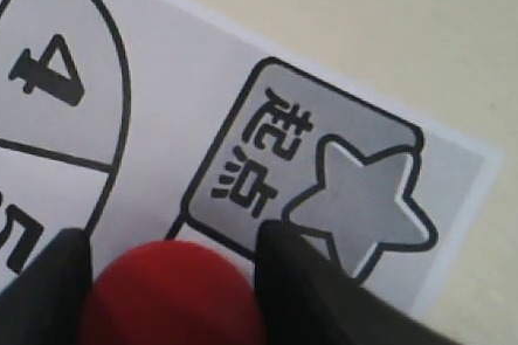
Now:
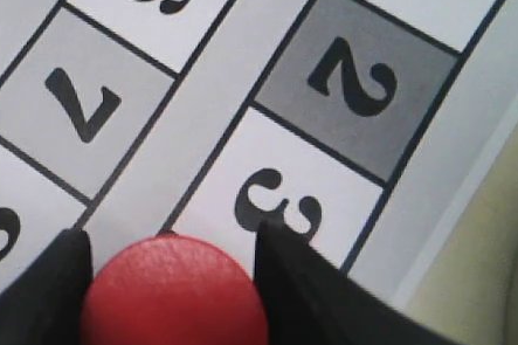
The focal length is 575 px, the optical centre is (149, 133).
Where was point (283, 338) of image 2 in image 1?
on the gripper
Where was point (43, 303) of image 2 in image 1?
on the gripper
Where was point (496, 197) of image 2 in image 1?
out of view
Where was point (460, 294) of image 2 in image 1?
out of view
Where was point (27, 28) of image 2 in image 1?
out of view
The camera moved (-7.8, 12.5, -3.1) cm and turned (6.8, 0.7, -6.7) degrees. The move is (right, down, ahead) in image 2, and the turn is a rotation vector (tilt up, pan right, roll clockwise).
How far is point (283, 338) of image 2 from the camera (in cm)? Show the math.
Match in image 1: it moves with the camera, so can't triangulate
Depth ≈ 9.7 cm
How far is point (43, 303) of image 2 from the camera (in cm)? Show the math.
Match in image 1: it moves with the camera, so can't triangulate
Depth ≈ 8.5 cm
